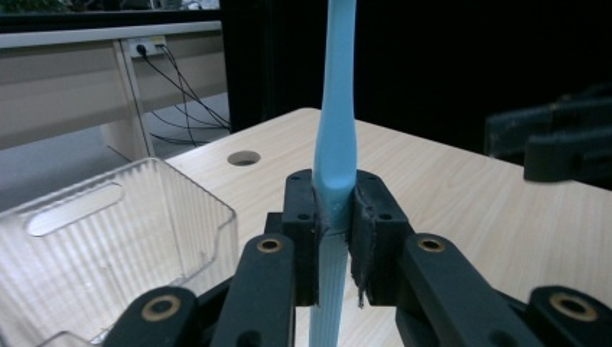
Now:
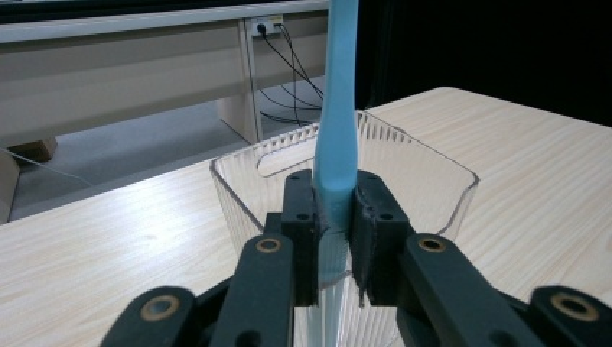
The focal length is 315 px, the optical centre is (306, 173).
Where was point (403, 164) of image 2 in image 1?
[196, 201]
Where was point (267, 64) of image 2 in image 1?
[152, 86]
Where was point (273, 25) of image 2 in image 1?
[154, 46]
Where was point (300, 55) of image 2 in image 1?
[188, 76]
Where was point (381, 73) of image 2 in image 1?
[269, 91]
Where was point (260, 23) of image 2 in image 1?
[139, 44]
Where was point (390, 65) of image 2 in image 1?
[276, 84]
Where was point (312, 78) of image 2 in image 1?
[203, 99]
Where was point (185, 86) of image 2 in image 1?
[53, 113]
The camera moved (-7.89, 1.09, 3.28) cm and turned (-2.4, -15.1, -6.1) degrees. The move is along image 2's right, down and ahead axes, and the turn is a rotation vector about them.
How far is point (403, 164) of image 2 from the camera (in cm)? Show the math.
Match in image 1: (196, 201)
Lens distortion: small
Without the rotation = (196, 201) rotated by (2.4, 15.1, 6.1) degrees = (282, 180)
Shift in x = 282 - 403 = -121 px
Pixels from centre = 282 - 306 = -24 px
Depth = (focal length * move right - pixels from centre * move ahead) / shift = (315 * (-7.89) - (-24) * 3.28) / (-121) = (-2485.35 - (-78.72)) / (-121) = -2406.63 / (-121) = 19.9 cm
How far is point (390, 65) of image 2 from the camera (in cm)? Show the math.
Match in image 1: (276, 84)
Lens distortion: small
Without the rotation = (276, 84) rotated by (2.4, 15.1, 6.1) degrees = (370, 70)
Shift in x = 370 - 390 = -20 px
Pixels from centre = 370 - 306 = 64 px
Depth = (focal length * move right - pixels from centre * move ahead) / shift = (315 * (-7.89) - 64 * 3.28) / (-20) = (-2485.35 - 209.92) / (-20) = -2695.27 / (-20) = 134.8 cm
